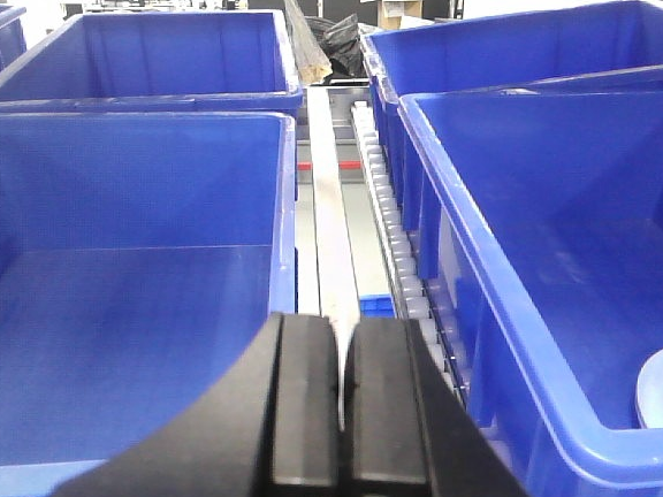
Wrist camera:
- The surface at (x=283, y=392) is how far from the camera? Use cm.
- Approximately 9.4 cm.
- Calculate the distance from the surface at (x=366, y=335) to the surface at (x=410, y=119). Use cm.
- About 47.7 cm apart.
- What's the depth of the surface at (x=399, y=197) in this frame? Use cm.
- Around 72.0 cm.
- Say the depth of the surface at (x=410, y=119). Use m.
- It's 0.555 m away.
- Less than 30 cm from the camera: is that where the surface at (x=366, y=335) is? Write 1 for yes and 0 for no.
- 1
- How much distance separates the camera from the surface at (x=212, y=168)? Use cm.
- It's roughly 58.9 cm from the lens.
